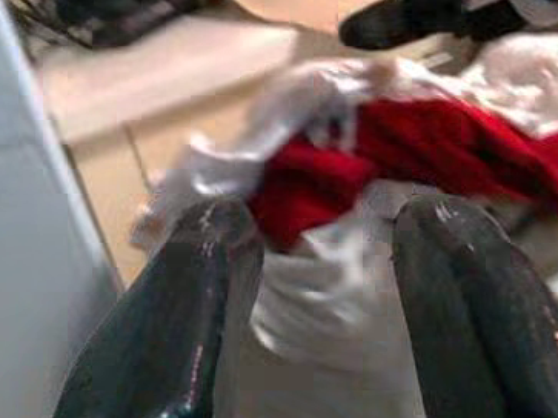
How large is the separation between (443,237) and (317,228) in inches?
9.45

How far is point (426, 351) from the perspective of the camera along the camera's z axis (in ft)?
0.277

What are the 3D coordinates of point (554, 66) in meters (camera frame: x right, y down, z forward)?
(0.180, -0.093, 0.397)

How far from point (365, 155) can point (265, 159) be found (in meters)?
0.056

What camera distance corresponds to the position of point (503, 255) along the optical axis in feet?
0.243

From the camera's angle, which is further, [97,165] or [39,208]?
[97,165]

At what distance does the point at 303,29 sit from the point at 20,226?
0.386 meters

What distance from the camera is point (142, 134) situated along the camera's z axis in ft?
1.961

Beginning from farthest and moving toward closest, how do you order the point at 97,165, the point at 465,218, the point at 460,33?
the point at 97,165 → the point at 460,33 → the point at 465,218

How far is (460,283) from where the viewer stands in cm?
7.3

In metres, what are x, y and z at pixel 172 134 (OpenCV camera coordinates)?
(-0.106, -0.074, 0.613)

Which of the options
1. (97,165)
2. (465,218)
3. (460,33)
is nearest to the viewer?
(465,218)

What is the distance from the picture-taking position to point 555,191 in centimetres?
34.8

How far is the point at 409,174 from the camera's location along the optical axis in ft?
1.124

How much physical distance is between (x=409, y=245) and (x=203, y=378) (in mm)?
45

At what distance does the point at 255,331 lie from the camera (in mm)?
325

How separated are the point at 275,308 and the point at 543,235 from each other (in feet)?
0.562

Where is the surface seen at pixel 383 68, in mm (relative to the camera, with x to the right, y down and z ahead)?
(67, -90, 392)

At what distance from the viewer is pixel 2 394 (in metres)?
0.368

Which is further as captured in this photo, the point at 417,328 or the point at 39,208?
the point at 39,208

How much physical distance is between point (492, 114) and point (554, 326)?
1.104 ft

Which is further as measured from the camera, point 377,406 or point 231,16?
point 231,16

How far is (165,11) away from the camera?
76.6cm
